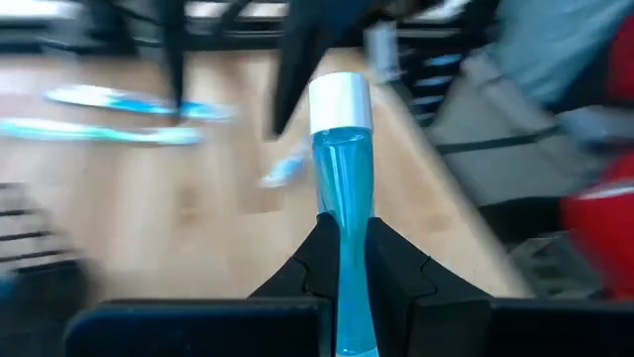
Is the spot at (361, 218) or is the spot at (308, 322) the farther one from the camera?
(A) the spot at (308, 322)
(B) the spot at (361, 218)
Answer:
B
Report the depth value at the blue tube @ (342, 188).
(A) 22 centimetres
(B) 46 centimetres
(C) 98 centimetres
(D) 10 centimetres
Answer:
D
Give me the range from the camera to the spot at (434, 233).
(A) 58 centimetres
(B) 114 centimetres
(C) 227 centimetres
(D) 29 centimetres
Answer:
D
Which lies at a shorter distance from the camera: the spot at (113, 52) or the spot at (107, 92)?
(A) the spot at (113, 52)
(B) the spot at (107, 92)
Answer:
B
